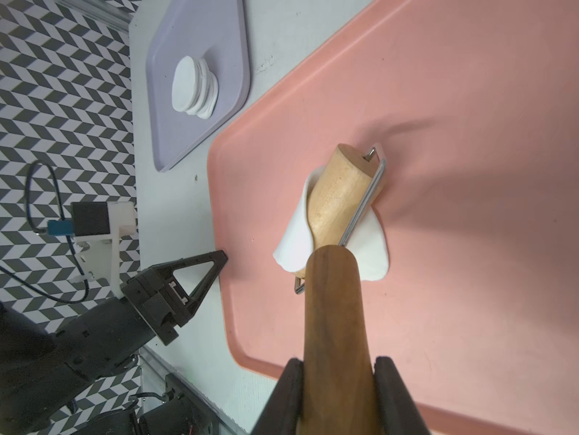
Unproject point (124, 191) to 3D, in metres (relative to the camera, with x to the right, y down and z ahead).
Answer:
(-0.413, -0.059, 0.678)

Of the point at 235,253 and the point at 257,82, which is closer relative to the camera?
the point at 257,82

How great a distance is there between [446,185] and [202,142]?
0.338 m

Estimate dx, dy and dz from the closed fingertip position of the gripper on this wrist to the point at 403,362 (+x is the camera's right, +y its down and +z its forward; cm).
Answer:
(6.6, 4.4, 7.3)

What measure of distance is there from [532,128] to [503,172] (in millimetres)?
24

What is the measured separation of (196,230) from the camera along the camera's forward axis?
400 mm

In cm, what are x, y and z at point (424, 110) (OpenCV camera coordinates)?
(9.0, -6.6, 15.3)

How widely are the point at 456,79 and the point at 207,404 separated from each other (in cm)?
49.2

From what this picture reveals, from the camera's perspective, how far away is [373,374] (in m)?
0.074

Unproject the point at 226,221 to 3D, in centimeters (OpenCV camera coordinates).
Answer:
(-8.0, 0.6, 33.3)

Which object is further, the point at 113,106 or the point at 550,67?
the point at 113,106

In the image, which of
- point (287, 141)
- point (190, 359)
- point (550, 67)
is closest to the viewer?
point (550, 67)

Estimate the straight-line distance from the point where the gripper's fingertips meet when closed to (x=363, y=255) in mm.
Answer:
100

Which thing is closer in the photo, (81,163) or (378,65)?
(378,65)

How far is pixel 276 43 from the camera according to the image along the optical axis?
0.261 meters

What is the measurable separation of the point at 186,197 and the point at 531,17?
1.416 feet

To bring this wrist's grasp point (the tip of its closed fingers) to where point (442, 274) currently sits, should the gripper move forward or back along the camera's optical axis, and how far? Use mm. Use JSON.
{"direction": "forward", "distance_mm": 55}

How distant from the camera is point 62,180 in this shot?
609mm

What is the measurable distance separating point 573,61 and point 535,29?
0.083ft

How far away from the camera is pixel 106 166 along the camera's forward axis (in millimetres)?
658

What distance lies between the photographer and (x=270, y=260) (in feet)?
0.885

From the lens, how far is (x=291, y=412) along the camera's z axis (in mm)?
67

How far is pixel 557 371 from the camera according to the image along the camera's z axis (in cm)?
10.7

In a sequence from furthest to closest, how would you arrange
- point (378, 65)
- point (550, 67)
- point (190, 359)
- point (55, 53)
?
point (55, 53) → point (190, 359) → point (378, 65) → point (550, 67)

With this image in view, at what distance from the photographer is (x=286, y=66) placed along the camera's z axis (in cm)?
25.2

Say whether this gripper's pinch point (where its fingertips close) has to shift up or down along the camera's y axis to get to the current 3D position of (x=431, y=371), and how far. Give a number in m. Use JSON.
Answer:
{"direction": "down", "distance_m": 0.043}

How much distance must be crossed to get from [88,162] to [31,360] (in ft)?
1.726
